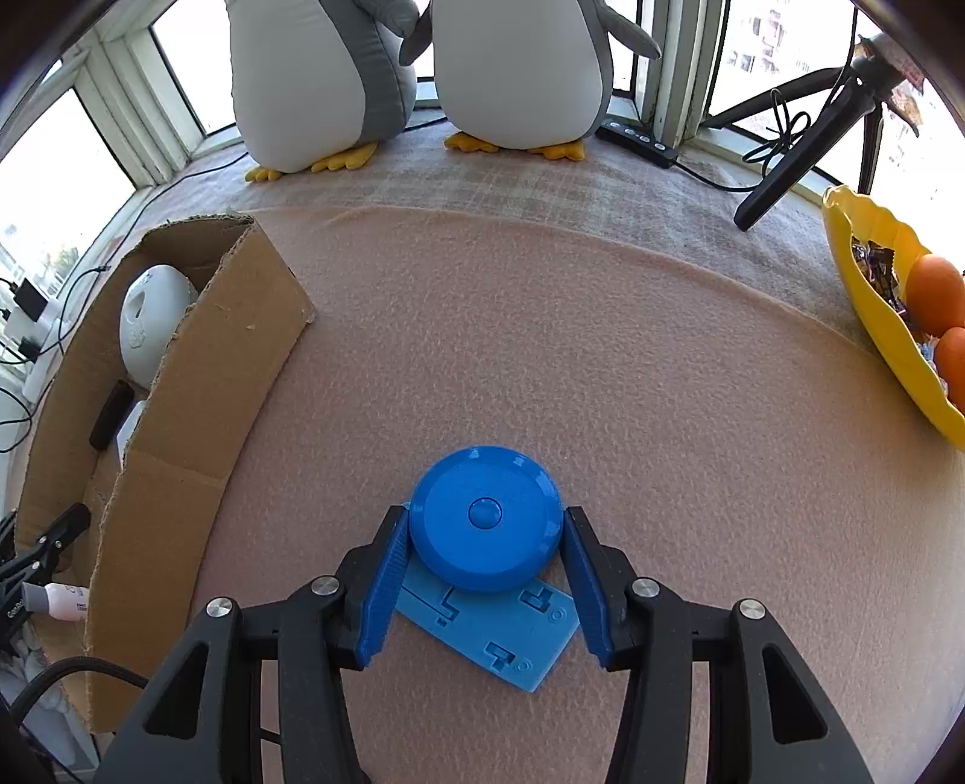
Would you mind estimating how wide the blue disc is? 0.05 metres
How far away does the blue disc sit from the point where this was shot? 0.11 metres
